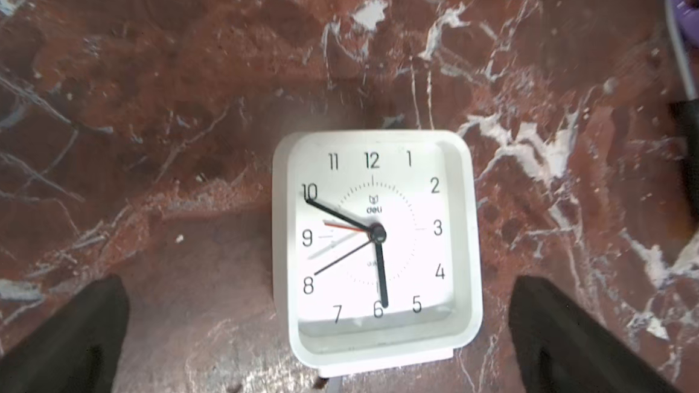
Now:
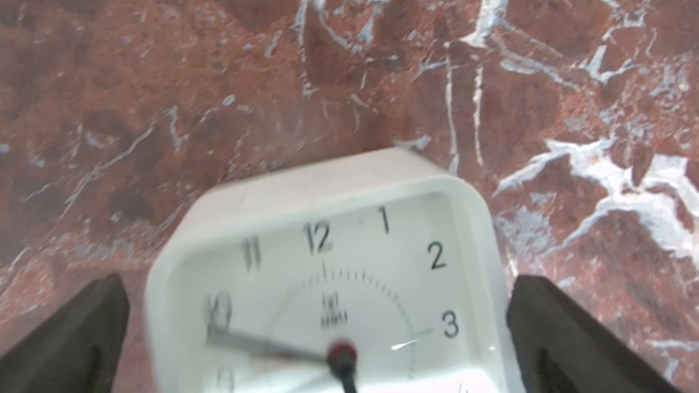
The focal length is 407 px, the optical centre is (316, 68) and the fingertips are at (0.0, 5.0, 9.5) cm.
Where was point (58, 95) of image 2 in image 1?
[154, 89]
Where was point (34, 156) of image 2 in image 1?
[134, 135]
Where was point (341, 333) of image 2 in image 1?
[377, 218]
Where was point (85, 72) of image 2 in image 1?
[175, 72]
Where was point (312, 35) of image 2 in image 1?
[332, 50]
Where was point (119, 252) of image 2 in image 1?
[202, 204]
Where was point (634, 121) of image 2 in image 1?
[509, 103]
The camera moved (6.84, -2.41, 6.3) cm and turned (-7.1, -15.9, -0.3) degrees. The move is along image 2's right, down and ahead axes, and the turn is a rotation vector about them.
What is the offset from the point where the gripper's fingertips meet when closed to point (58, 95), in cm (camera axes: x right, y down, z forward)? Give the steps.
Match in image 1: (154, 89)
Lens distortion: small
Corrected for the turn = (154, 89) rotated by (7.1, 15.9, 0.3) degrees = (275, 38)
Shift in x = 275 − 58 = 217 px
Pixels from centre = 275 − 316 = -41 px
Depth = (focal length × move right − pixels from centre × move ahead) / shift = (407 × 6.84 − (-41) × 6.3) / 217 = (2783.88 − (-258.3)) / 217 = 3042.18 / 217 = 14.0 cm
Right of the camera = (x − centre x) × depth / focal length = (58 − 316) × 14.0 / 407 = -8.9 cm
Down from the camera = (y − centre y) × depth / focal length = (95 − 68) × 14.0 / 407 = 0.9 cm
Offset = (right, down, depth) − fingertips = (-8.9, 0.9, 14.0) − (0.0, 5.0, 9.5) = (-8.9, -4.1, 4.5) cm
Between the fingers? no
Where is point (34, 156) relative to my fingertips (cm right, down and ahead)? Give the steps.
Match in image 1: (134, 135)
Lens distortion: small
Corrected for the turn = (134, 135) rotated by (7.1, 15.9, 0.3) degrees = (259, 80)
Shift in x = 259 − 34 = 225 px
Pixels from centre = 259 − 316 = -57 px
Depth = (focal length × move right − pixels from centre × move ahead) / shift = (407 × 6.84 − (-57) × 6.3) / 225 = (2783.88 − (-359.1)) / 225 = 3142.98 / 225 = 14.0 cm
Right of the camera ≈ -9.7 cm
Down from the camera ≈ 2.8 cm
Offset = (right, down, depth) − fingertips = (-9.7, 2.8, 14.0) − (0.0, 5.0, 9.5) = (-9.7, -2.2, 4.5) cm
Between the fingers? no
